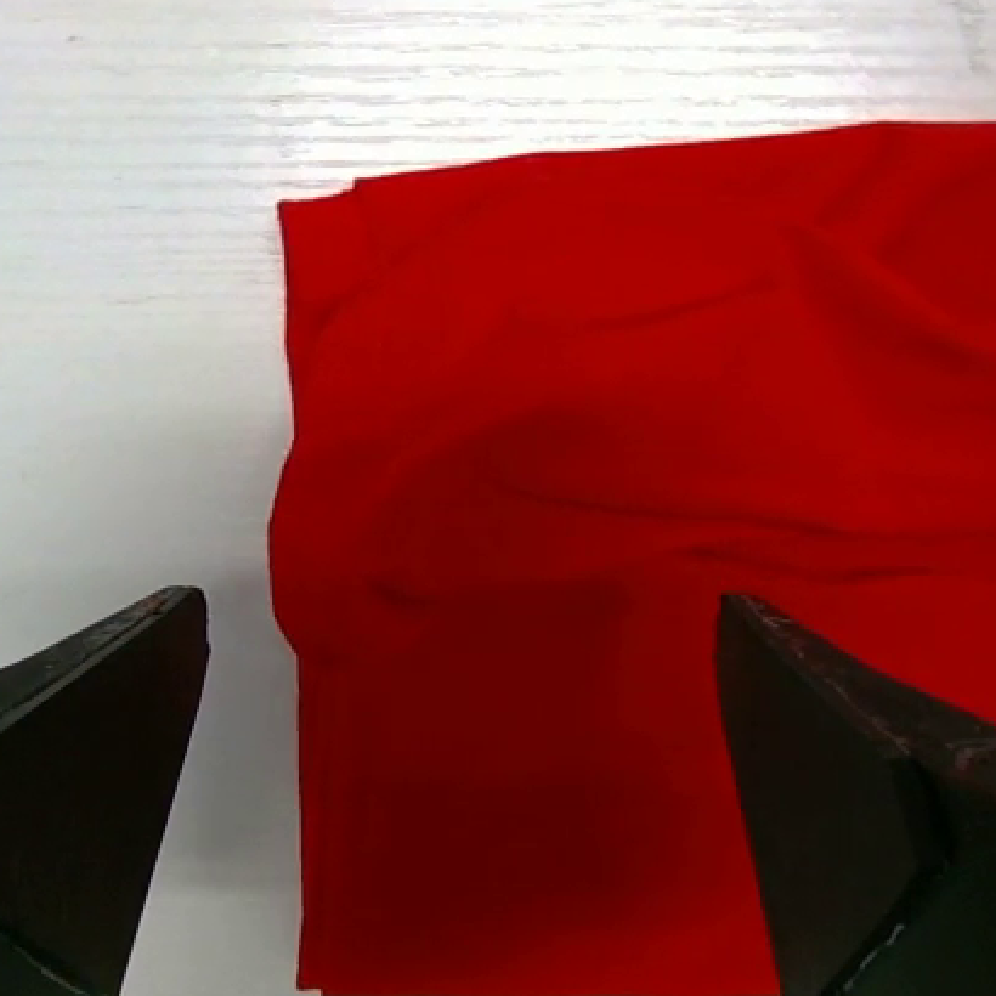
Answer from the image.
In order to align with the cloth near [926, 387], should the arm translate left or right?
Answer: Right
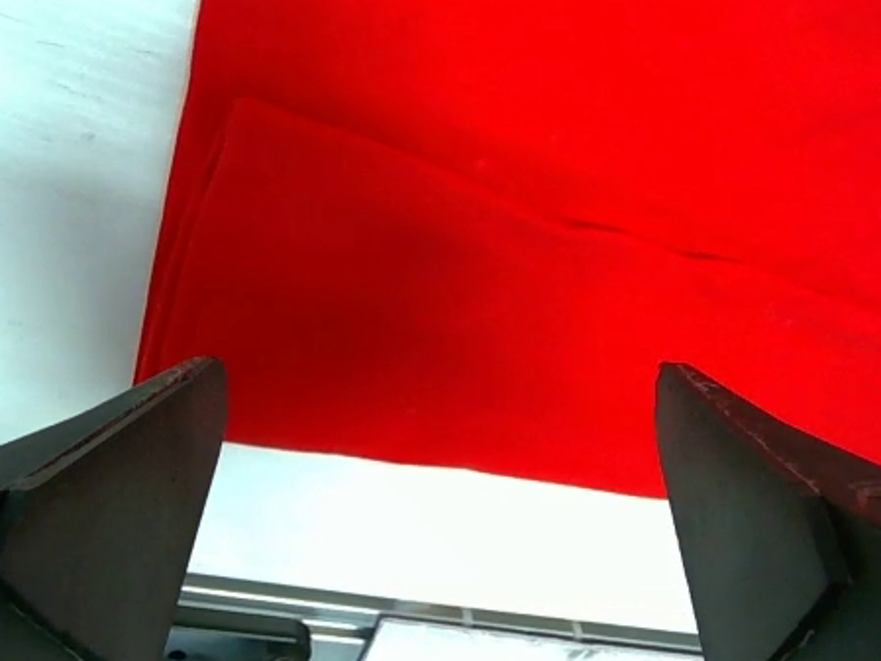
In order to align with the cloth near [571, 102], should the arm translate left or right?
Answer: Right
